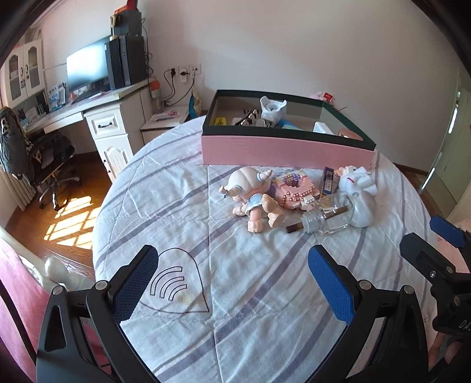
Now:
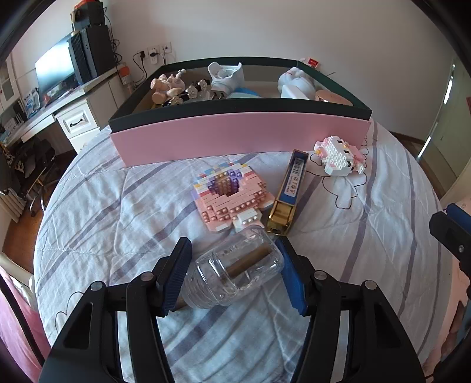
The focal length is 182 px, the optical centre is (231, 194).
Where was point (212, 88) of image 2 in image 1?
[263, 117]
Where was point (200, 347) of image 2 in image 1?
[286, 275]
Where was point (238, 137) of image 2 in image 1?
[292, 155]
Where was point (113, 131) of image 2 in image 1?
[203, 134]
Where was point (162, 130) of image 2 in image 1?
[245, 142]
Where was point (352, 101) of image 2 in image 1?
[362, 137]
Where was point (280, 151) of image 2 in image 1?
[314, 168]
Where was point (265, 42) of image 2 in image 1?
[287, 75]
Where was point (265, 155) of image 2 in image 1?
[306, 169]
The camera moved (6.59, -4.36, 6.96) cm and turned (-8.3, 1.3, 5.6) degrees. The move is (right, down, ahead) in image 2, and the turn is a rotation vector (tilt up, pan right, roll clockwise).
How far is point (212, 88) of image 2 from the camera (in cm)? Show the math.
Same point in image 1: (263, 117)
Lens distortion: too large to triangulate
Depth by eye ~ 23.5 cm
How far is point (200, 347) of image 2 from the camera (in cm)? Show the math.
Same point in image 1: (286, 275)
Lens distortion: too large to triangulate
Depth by eye ~ 7.5 cm
